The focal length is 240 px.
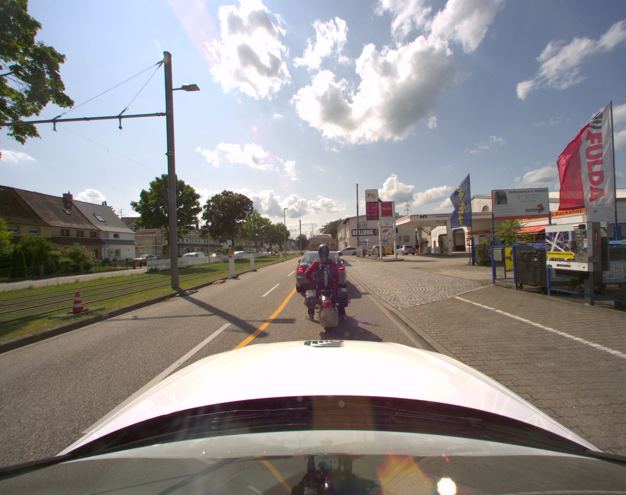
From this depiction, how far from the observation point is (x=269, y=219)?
61433 mm

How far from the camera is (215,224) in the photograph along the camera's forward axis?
136 ft

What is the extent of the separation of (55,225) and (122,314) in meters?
37.0

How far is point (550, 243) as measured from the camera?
564 centimetres

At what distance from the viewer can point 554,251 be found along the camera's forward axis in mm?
5565

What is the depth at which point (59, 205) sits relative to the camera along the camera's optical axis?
35.6 meters

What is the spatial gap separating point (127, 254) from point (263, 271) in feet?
122

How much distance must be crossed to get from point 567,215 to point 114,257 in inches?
2297

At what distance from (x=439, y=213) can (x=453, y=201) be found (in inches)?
484

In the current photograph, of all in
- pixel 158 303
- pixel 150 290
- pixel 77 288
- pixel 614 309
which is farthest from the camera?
pixel 77 288

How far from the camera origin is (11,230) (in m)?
27.4

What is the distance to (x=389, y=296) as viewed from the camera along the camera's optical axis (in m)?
7.30

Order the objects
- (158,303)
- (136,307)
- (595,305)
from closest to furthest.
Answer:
1. (595,305)
2. (136,307)
3. (158,303)

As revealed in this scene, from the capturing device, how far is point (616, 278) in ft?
15.1

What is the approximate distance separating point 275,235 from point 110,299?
65.6m

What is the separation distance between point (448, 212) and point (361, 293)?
984 inches

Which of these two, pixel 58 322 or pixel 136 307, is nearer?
pixel 58 322

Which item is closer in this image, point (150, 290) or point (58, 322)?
point (58, 322)

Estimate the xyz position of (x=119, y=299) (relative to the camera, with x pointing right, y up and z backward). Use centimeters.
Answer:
(-670, -180, -864)

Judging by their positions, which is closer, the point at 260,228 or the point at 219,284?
the point at 219,284

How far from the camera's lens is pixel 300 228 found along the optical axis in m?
70.4

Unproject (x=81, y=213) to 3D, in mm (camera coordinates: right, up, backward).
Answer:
(-34748, 5041, -37667)

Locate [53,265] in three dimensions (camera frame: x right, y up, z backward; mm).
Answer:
(-22532, -1524, -21768)
